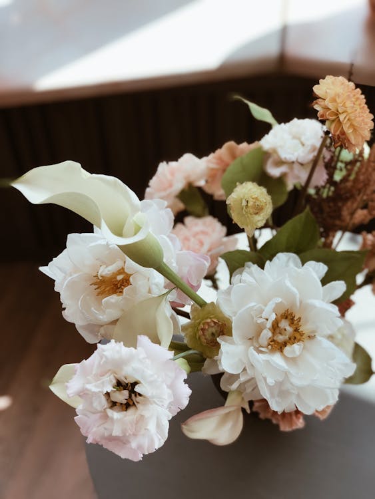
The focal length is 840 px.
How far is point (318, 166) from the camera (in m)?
0.740
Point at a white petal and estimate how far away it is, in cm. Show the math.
Pixel: (216, 424)
Edge pixels: (184, 432), (242, 416)
Size in pixels = √((242 − 184)² + (432 − 416)²) = 60 px
True size ≈ 4.4 cm
Distance = focal length × true size / size in pixels = 840 × 4.4 / 60 = 61.6 cm
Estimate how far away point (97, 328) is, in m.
0.623
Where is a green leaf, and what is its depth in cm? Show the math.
Pixel: (338, 267)
Edge pixels: (306, 251), (356, 276)
Size in pixels = √((356 − 306)² + (276 − 251)²) = 56 px
True size ≈ 4.6 cm
Distance = focal length × true size / size in pixels = 840 × 4.6 / 56 = 69.0 cm
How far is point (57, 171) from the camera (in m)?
0.557
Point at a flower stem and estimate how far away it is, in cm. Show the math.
Pixel: (310, 177)
Edge pixels: (294, 215), (326, 135)
Size in pixels = √((326 − 294)² + (215 − 135)²) = 86 px
True size ≈ 7.9 cm
Distance = focal length × true size / size in pixels = 840 × 7.9 / 86 = 77.2 cm
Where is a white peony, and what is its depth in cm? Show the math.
Pixel: (284, 335)
Edge pixels: (272, 261), (294, 408)
Size in pixels = √((294 − 272)² + (408 − 261)²) = 149 px
True size ≈ 10.7 cm
Distance = focal length × true size / size in pixels = 840 × 10.7 / 149 = 60.3 cm
